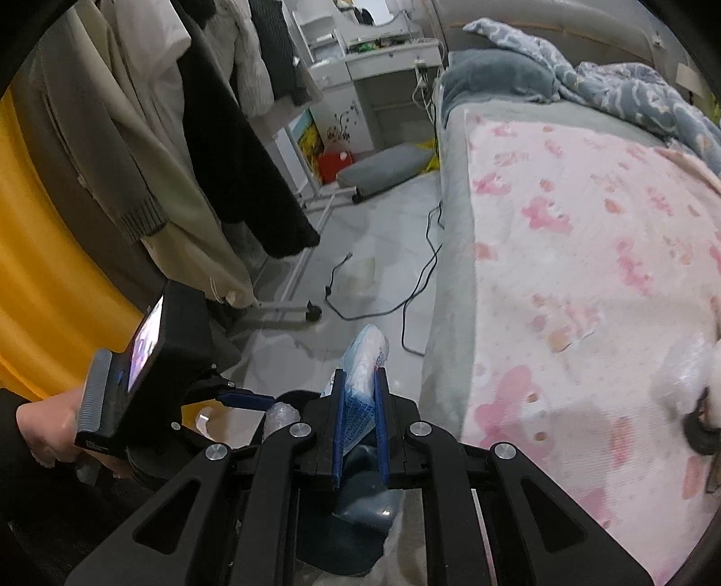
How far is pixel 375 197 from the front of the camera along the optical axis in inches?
47.48

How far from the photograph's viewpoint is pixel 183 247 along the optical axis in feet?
1.430

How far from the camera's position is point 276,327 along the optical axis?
2.808ft

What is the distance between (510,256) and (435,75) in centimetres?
136.5

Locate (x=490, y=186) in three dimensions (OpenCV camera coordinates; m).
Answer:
(0.158, -0.141, 0.285)

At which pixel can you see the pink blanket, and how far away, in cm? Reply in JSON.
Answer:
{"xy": [563, 203], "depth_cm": 22.1}

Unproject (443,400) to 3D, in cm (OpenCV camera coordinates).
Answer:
(5.9, 6.9, 18.2)

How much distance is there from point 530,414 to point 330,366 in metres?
0.619

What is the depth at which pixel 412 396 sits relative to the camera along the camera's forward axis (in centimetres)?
59.4

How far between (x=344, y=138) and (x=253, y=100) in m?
0.804

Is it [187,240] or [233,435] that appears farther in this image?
[233,435]

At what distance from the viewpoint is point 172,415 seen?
0.370 ft

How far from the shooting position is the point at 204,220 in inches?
16.85

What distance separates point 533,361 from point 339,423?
0.129 meters

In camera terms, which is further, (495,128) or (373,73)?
(373,73)

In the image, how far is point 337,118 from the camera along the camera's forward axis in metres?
1.286

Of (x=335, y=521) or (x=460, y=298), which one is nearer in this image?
(x=460, y=298)

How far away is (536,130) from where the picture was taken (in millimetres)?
355
